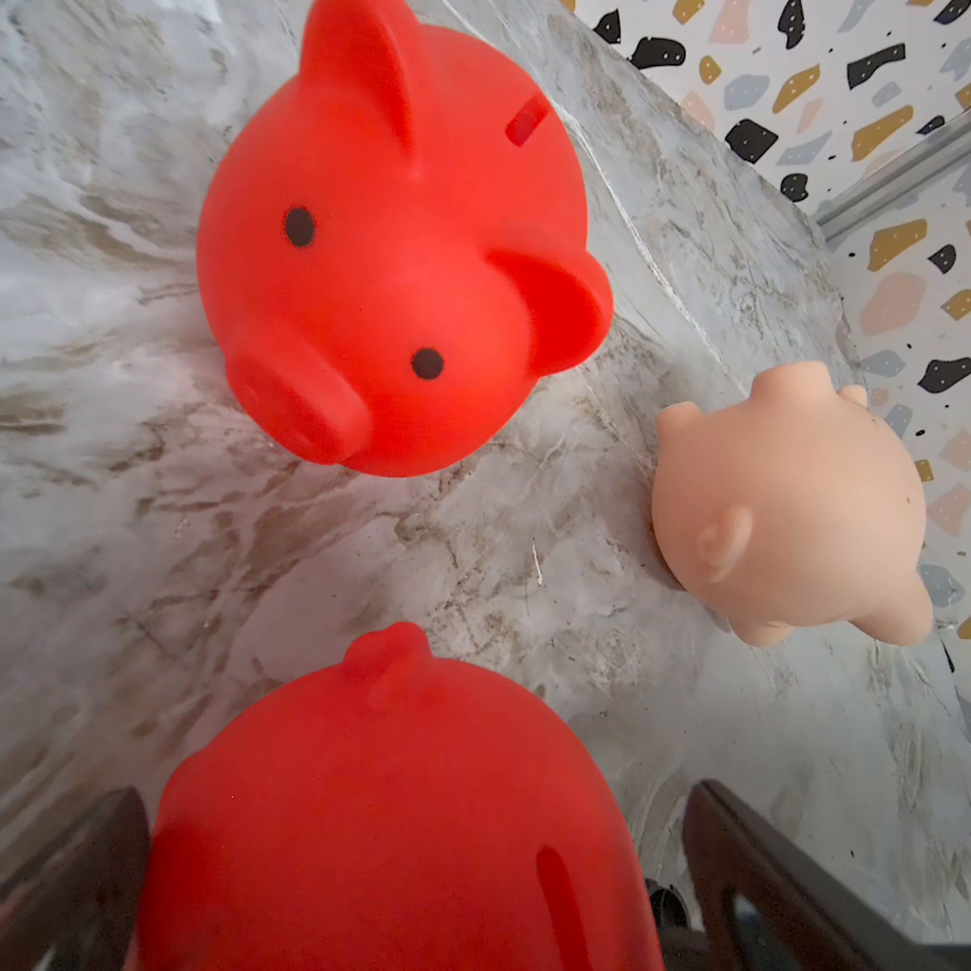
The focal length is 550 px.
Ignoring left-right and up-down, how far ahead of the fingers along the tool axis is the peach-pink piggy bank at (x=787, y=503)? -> Around 130 millimeters to go.
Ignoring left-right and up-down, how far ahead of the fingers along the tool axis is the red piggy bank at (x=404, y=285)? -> Around 58 millimeters to go.
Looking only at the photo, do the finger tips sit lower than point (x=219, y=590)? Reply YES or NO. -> YES.
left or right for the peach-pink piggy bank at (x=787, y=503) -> Should be right.
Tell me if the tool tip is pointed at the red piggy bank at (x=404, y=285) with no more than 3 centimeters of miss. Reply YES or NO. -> NO.
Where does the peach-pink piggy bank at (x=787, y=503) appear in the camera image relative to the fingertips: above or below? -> In the camera image, the peach-pink piggy bank at (x=787, y=503) is above the fingertips.
